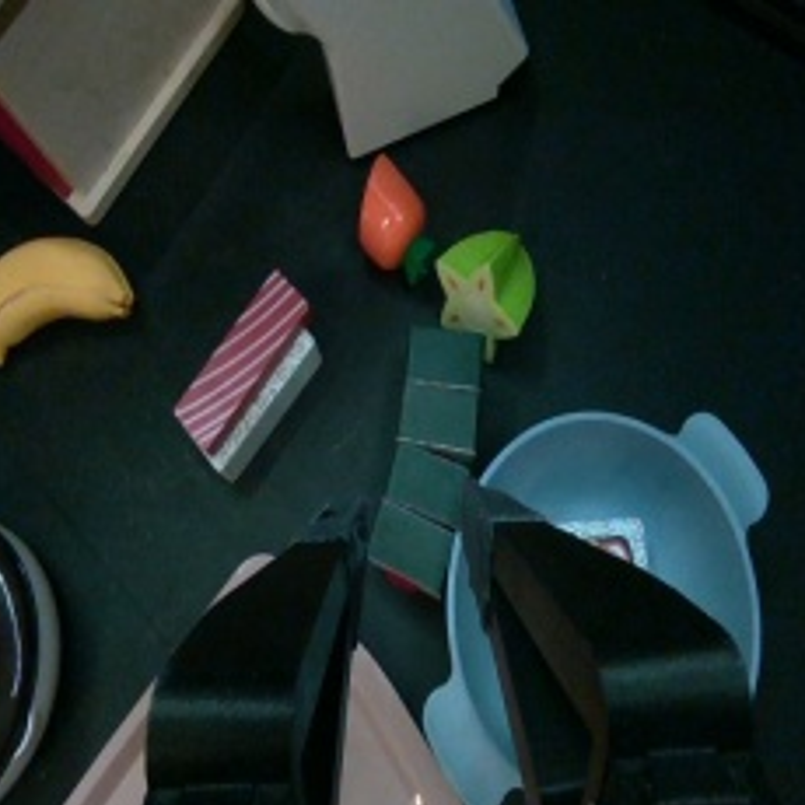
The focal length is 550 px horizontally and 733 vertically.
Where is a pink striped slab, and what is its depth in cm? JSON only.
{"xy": [250, 369], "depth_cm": 28.2}
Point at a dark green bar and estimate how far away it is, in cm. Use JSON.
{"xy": [435, 432], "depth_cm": 25.7}
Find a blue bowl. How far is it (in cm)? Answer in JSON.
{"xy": [694, 561], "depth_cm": 23.9}
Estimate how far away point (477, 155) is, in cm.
33.1
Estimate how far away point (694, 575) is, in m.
0.24
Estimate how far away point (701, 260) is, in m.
0.30
